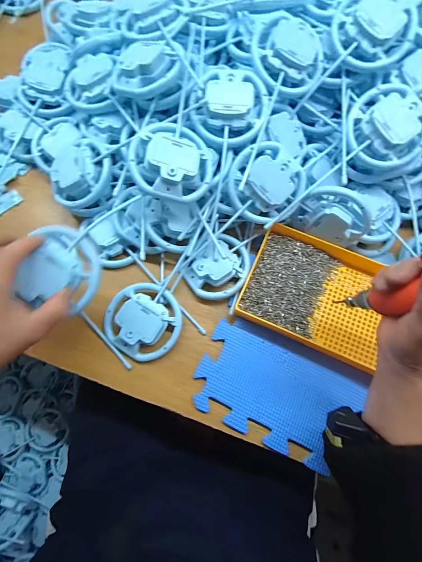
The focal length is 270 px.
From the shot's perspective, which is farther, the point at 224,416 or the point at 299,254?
the point at 299,254

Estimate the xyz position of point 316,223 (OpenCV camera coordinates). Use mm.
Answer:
(149, -81, 379)

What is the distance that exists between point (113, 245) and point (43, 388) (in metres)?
0.595

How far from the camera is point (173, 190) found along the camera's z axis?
0.329m

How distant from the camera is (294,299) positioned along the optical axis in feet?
1.207

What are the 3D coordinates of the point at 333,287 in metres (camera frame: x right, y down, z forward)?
(0.179, 0.009, 0.394)

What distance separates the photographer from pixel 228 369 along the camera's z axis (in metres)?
0.362

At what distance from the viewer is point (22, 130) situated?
435mm

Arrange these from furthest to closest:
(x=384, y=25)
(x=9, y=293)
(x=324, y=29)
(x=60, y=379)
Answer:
1. (x=60, y=379)
2. (x=324, y=29)
3. (x=384, y=25)
4. (x=9, y=293)

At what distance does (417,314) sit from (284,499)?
1.240 feet

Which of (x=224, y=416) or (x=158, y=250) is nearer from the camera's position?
(x=224, y=416)

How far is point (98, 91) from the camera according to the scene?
15.19 inches

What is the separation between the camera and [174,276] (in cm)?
37.9

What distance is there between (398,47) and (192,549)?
760mm

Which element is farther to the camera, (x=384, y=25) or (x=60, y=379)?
(x=60, y=379)

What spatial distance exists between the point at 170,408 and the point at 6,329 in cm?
21.1

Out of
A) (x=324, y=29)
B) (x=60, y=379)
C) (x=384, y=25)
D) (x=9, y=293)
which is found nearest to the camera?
(x=9, y=293)

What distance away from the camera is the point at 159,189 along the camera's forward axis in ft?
1.064

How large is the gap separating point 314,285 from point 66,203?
37.5 centimetres

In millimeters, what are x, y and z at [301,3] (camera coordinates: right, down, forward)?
(138, -422, 409)

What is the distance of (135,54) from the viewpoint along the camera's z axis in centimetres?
34.9

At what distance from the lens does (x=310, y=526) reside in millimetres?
418

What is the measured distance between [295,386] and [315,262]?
17.8 cm
